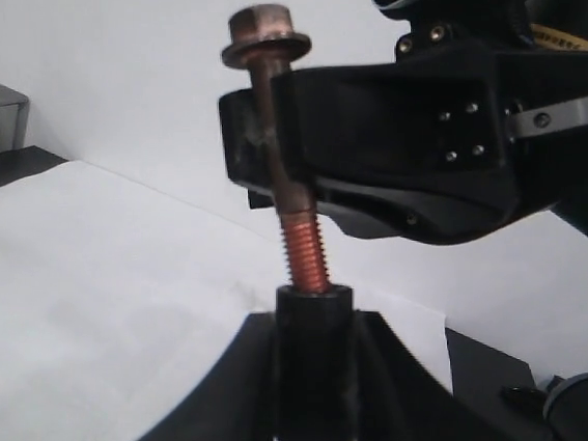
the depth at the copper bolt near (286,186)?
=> 117 mm
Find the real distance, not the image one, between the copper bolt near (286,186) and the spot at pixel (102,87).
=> 604 mm
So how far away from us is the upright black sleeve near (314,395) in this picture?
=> 103 mm
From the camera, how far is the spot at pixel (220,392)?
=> 83 mm
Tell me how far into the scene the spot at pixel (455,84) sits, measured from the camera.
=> 144 mm
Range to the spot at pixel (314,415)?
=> 103 mm
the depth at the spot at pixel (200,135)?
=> 638 mm
